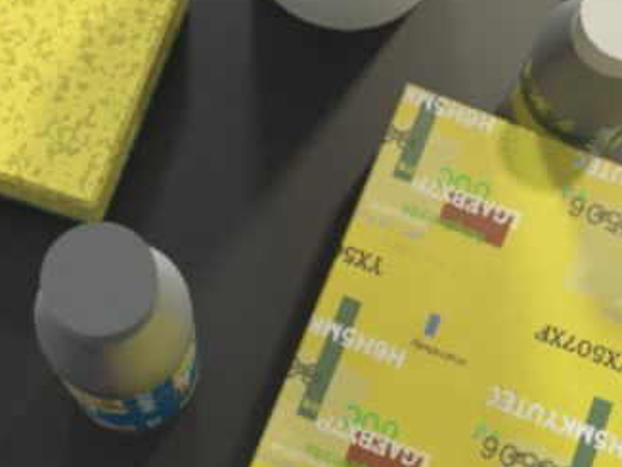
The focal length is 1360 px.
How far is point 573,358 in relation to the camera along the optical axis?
0.44 meters

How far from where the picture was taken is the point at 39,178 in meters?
0.47

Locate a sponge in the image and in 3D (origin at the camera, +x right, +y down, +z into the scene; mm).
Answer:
(62, 73), at (-88, -56, 476)

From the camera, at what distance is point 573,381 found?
0.43m

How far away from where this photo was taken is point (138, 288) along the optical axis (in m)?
0.34

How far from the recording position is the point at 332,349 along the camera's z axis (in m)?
0.43

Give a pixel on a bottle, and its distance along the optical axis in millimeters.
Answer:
(117, 328), 341 millimeters
